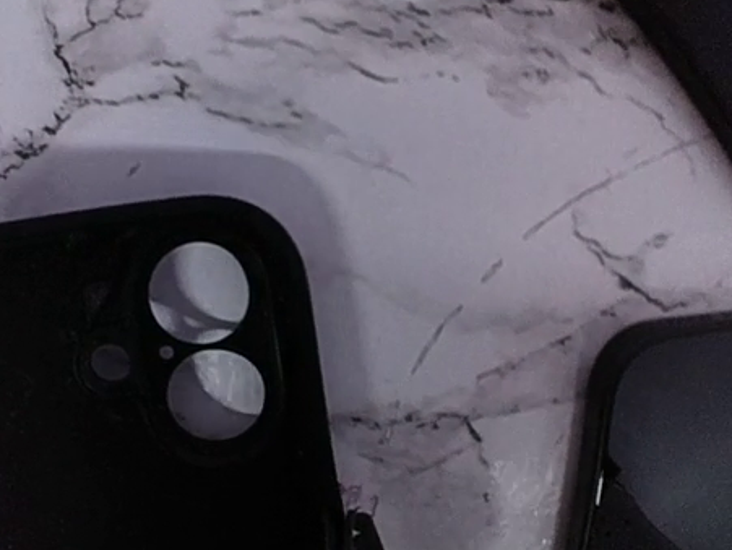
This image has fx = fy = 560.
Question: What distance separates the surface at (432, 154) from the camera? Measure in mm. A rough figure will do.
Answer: 89

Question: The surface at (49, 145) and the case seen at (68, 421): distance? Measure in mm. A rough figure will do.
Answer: 49

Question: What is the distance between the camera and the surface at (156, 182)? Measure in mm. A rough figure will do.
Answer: 88

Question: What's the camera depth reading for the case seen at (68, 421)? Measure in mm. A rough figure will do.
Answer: 87

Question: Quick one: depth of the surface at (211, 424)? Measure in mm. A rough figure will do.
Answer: 95

